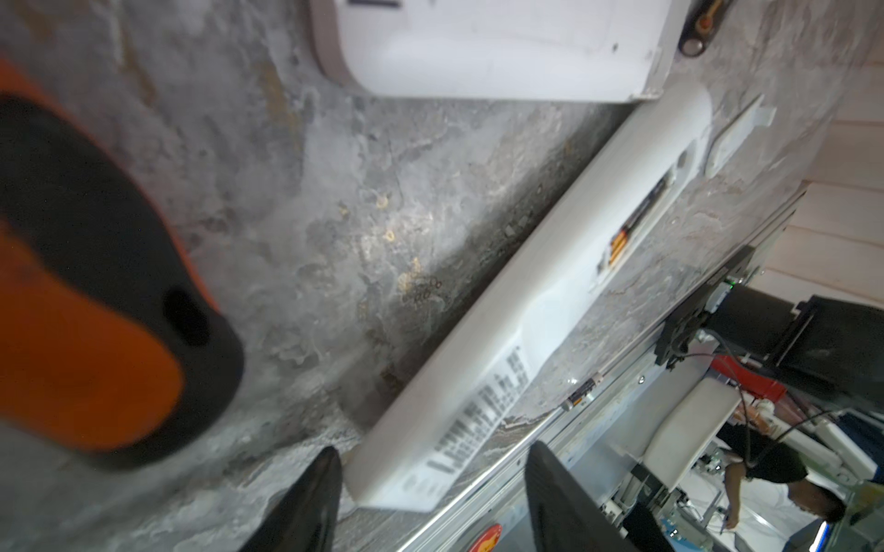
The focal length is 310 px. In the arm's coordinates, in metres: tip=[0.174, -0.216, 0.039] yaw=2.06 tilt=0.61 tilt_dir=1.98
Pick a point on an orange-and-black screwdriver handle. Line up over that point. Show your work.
Orange-and-black screwdriver handle: at (95, 311)
Spot straight below the gripper: (428, 461)
Gap right in the picture: about -0.047 m
Gap up in the picture: about 0.071 m
Picture right, in the arm's axes = (cos(yaw), sin(yaw)) = (cos(2.06), sin(2.06)) = (-0.470, 0.883)
Picture up, in the arm's axes = (-sin(yaw), cos(yaw)) = (-0.883, -0.470)
Move = gap right * picture right + gap up * picture up = -0.047 * (-0.470, 0.883) + 0.071 * (-0.883, -0.470) = (-0.041, -0.075) m
Target = tip + move = (0.174, -0.216) + (-0.041, -0.075) = (0.133, -0.291) m
Distance to move = sqrt((-0.041)^2 + (-0.075)^2) = 0.085 m
Already lined up (within 0.02 m)? 0.085 >= 0.02, so no
